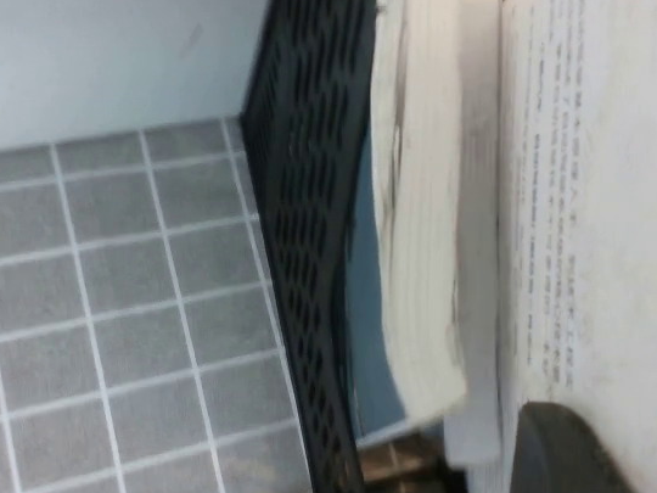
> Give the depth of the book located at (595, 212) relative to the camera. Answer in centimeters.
9.1 cm
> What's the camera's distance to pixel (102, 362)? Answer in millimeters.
424 mm
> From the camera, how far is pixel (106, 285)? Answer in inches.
17.3 in
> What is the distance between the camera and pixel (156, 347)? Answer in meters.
0.433 m
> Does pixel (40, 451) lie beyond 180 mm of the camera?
yes
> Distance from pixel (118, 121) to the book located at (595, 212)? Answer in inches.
15.3 in
